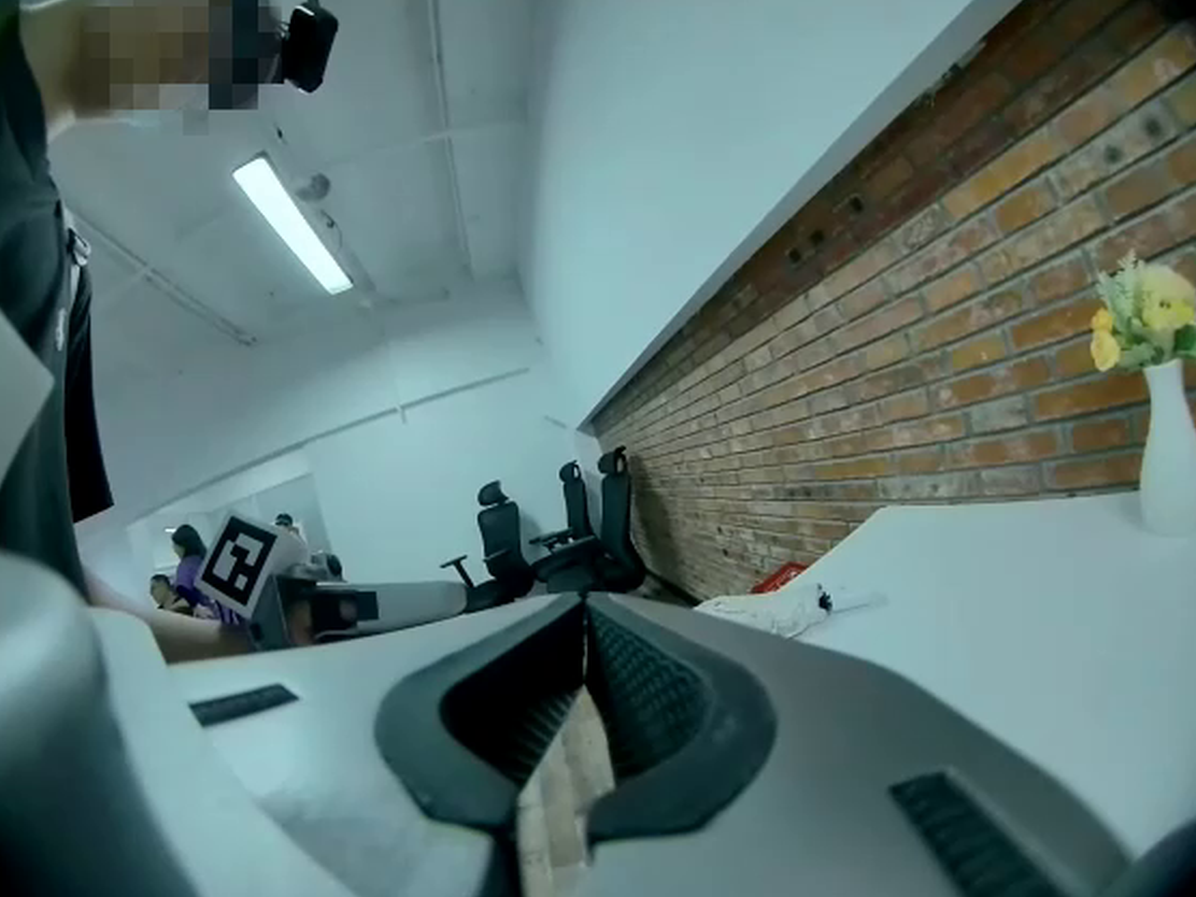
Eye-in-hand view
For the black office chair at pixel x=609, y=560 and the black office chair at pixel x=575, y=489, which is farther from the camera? The black office chair at pixel x=575, y=489
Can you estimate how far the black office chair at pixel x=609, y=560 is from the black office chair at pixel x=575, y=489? 688 millimeters
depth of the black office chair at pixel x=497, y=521 2349 millimeters
